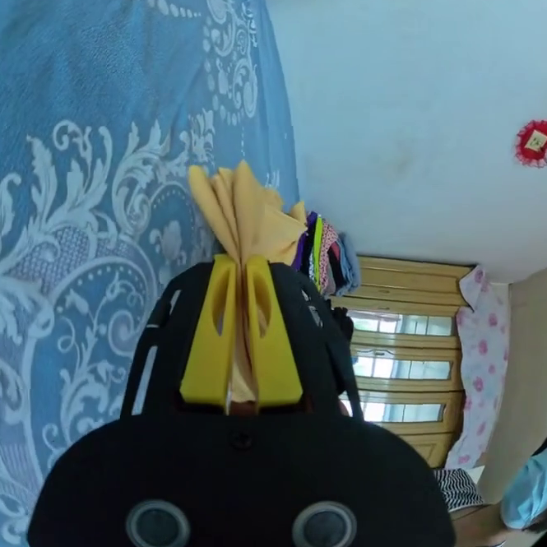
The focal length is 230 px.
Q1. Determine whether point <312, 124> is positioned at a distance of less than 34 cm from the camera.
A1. no

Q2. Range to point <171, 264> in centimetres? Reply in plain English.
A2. The camera's distance to point <171, 264> comes out to 19.4 cm.

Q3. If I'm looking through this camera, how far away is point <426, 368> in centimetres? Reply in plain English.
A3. The camera's distance to point <426, 368> comes out to 157.8 cm.

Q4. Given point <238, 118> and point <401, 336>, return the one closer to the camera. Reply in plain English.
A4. In this photo, of point <238, 118> and point <401, 336>, the one closer to the camera is point <238, 118>.

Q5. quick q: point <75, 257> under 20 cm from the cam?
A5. yes

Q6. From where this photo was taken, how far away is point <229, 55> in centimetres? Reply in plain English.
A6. The distance between the lens and point <229, 55> is 22.5 cm.

